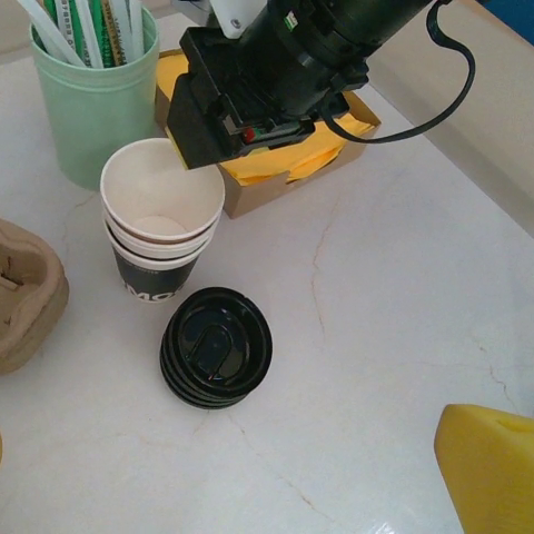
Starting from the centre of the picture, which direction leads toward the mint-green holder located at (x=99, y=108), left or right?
left
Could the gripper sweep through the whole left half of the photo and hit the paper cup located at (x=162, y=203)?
yes
